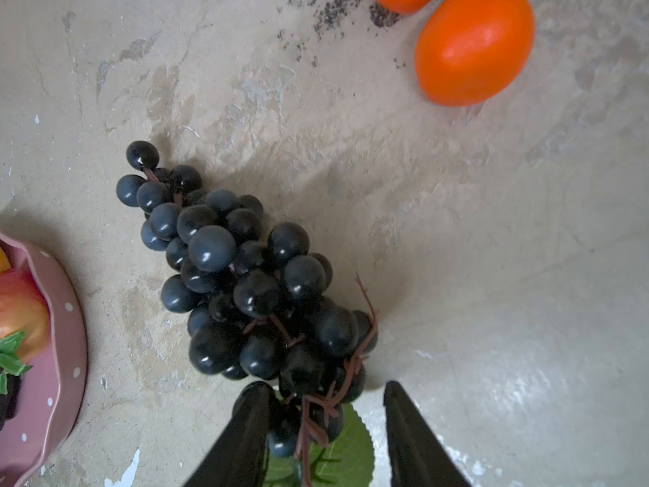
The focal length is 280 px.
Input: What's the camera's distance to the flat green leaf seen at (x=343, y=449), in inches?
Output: About 4 in.
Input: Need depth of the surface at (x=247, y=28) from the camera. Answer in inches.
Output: Its depth is about 7 in.
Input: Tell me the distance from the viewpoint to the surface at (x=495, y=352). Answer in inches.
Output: Looks like 5 in.
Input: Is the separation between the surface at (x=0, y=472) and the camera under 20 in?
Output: Yes.
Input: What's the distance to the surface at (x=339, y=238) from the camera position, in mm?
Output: Looks like 157 mm.
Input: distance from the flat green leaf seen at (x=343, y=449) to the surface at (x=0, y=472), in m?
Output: I get 0.31 m.
